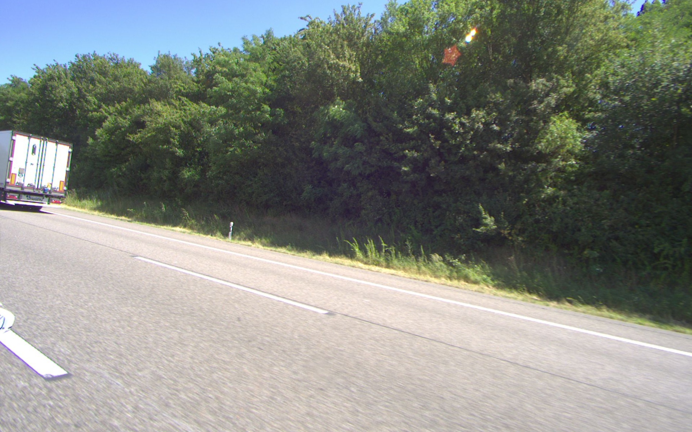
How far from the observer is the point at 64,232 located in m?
12.6

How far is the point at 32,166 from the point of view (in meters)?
18.1

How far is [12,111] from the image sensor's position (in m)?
49.6

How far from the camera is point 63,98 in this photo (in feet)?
126

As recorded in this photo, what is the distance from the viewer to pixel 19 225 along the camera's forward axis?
42.7 ft

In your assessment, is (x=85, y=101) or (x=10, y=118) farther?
(x=10, y=118)

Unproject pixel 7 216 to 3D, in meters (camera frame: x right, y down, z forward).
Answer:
(-14.90, -0.37, 15.59)

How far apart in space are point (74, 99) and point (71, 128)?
9.80 ft

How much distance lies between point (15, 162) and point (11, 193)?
1478 mm

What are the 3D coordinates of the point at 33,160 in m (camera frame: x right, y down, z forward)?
(-16.00, -3.20, 18.12)

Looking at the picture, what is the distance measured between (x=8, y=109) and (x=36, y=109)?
1632 cm

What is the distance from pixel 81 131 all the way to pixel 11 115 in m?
20.6

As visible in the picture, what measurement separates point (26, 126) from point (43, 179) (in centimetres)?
3549

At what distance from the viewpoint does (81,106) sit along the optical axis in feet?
127

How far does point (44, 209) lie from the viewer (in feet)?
67.8

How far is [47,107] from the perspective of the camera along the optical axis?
39.2 meters

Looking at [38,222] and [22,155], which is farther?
[22,155]

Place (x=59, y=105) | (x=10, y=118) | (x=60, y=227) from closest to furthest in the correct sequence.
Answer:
1. (x=60, y=227)
2. (x=59, y=105)
3. (x=10, y=118)

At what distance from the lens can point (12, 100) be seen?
48939mm

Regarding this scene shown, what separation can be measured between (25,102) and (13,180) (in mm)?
42760

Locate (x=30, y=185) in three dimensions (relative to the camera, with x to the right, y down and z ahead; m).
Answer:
(-16.15, -1.96, 18.11)

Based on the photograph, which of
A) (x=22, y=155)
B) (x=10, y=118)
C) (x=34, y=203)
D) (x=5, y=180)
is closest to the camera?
(x=5, y=180)

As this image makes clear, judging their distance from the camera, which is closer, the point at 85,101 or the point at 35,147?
the point at 35,147
